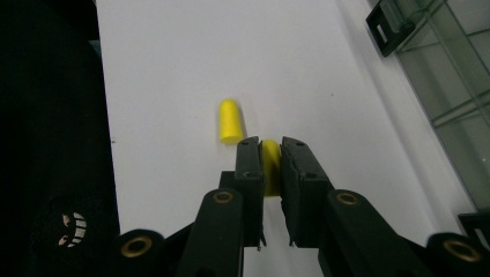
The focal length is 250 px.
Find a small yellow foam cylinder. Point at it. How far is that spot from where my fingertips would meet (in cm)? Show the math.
Where the fingertips would meet: pixel (264, 153), depth ≈ 11.2 cm
Small yellow foam cylinder: pixel (230, 125), depth ≈ 13.2 cm
Forward = object depth − fingertip depth = 13.2 − 11.2 = 2.0 cm
Right of the fingertips ≈ -1.6 cm
Down from the fingertips ≈ -1.3 cm
Total distance = √(forward² + right² + down²) = √(2.0² + (-1.6)² + (-1.3)²) = 2.9 cm
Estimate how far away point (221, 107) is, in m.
0.139
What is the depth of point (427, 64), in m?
0.127
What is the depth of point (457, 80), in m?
0.112
